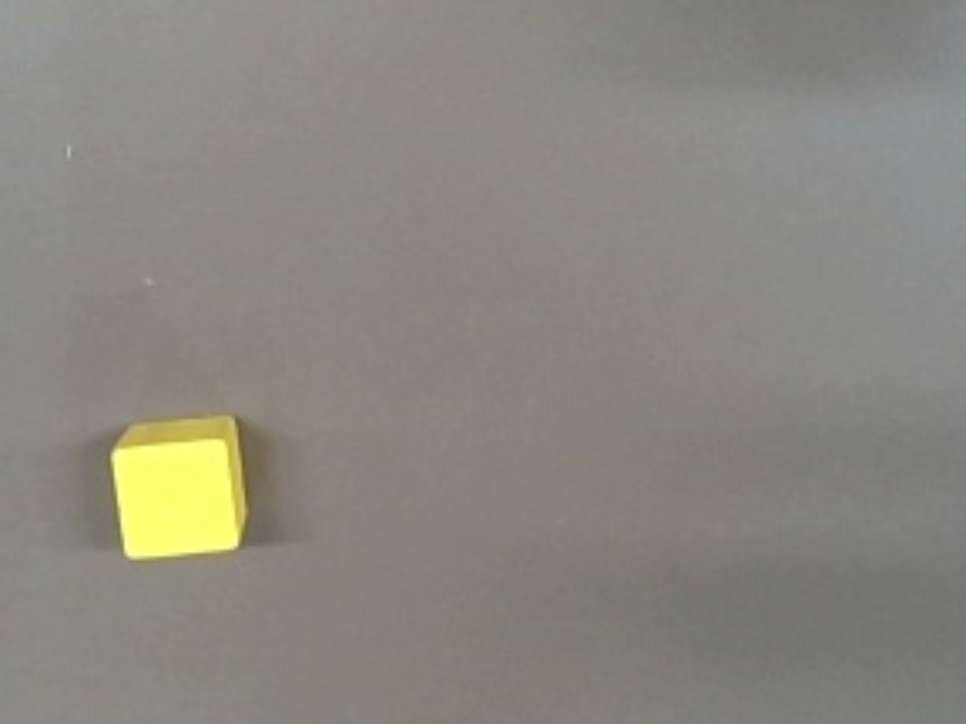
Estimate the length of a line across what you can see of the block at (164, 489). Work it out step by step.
Actual size ≈ 5.5 cm
Edges: (116, 494), (246, 482)
Size in the image = √((246 − 116)² + (494 − 482)²) = 131 px
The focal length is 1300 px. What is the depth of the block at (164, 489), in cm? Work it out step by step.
Depth = focal length × actual size / size in the image = 1300 × 5.5 / 131 = 54.6 cm
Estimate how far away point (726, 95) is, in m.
0.57
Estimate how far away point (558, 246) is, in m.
0.58
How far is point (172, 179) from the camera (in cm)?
57.8
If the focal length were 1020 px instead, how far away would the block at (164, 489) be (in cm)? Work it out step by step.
Depth = focal length × actual size / size in the image = 1020 × 5.5 / 131 = 42.8 cm
